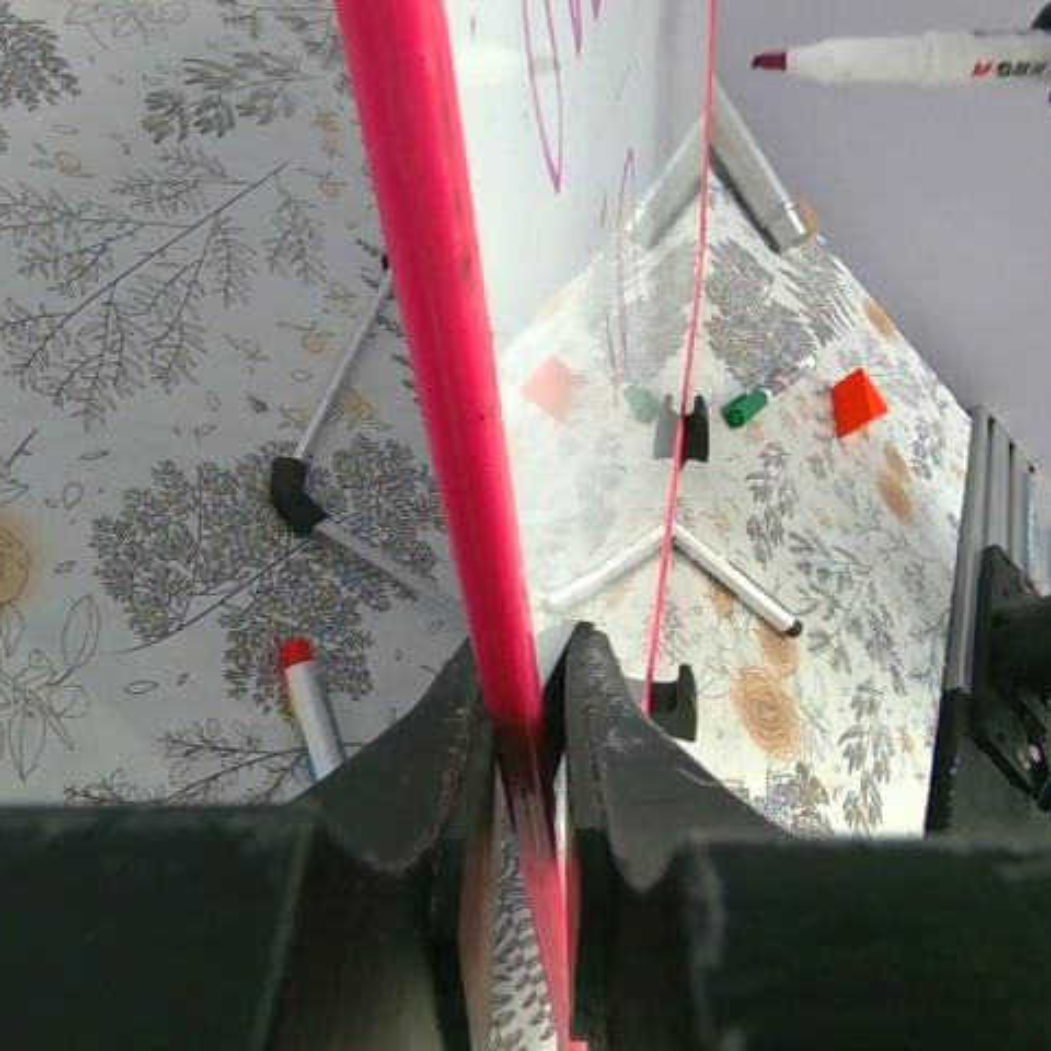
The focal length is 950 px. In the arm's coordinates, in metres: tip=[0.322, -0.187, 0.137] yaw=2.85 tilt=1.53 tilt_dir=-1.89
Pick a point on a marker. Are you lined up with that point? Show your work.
Marker: at (940, 55)
Going straight down, the gripper lands at: (216, 862)
Error right in the image ≈ 0.044 m
Error up in the image ≈ 0.118 m
Image right, in the arm's axes = (cos(yaw), sin(yaw)) = (cos(2.85), sin(2.85)) = (-0.958, 0.287)
Image up, in the arm's axes = (-sin(yaw), cos(yaw)) = (-0.287, -0.958)
Move = error right * image right + error up * image up = 0.044 * (-0.958, 0.287) + 0.118 * (-0.287, -0.958) = (-0.076, -0.100) m
Goal = tip + move = (0.322, -0.187) + (-0.076, -0.100) = (0.246, -0.287) m
Distance to move = sqrt((-0.076)^2 + (-0.100)^2) = 0.126 m
Lined up (within 0.02 m)? 0.126 >= 0.02, so no
